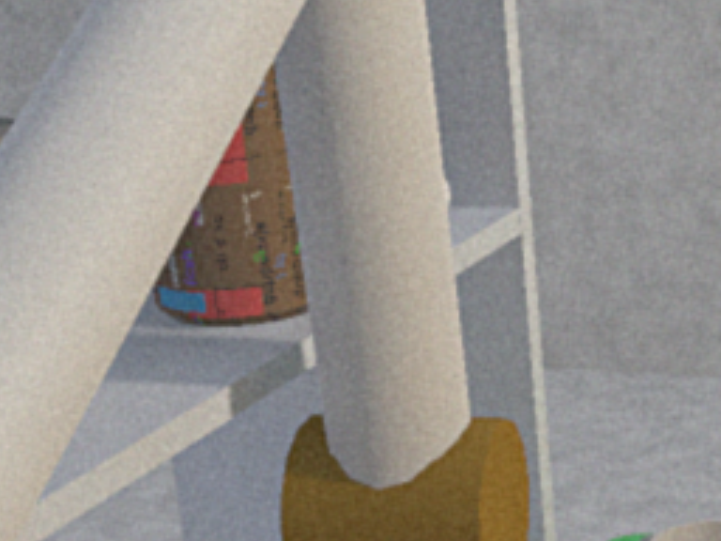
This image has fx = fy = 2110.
What's the z-distance of point (x=57, y=66) from the camera? Roughly is fine.
about 64 centimetres
need distance point (x=525, y=480) to point (x=49, y=345)
Roughly is fine.
about 36 centimetres
Depth to point (x=119, y=418), please. Roughly is fine.
about 82 centimetres
Work out how far point (x=516, y=384) is from the camera's viewpoint. Roughly is fine.
about 112 centimetres
Point (x=119, y=418) from point (x=57, y=66), distance? Roughly is fine.
about 22 centimetres
Going by depth from the camera, is point (x=542, y=449) the nearer one relative to point (x=49, y=345)?
no
